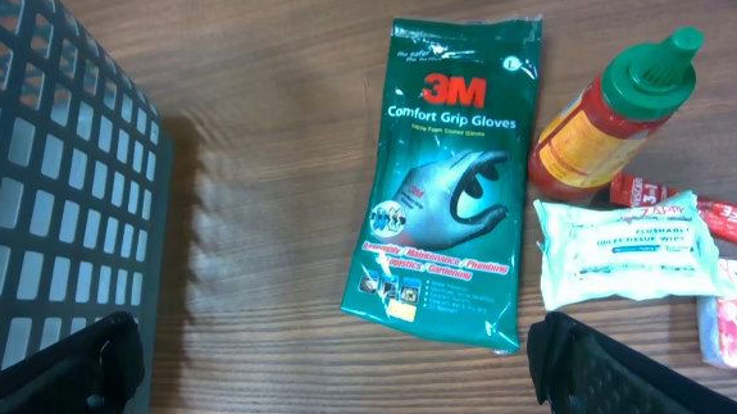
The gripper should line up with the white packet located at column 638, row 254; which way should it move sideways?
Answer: right
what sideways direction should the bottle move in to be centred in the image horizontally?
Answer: left
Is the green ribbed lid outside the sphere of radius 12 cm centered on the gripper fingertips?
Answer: Yes
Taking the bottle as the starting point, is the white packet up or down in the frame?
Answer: down
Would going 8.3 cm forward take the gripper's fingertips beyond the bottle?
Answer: No
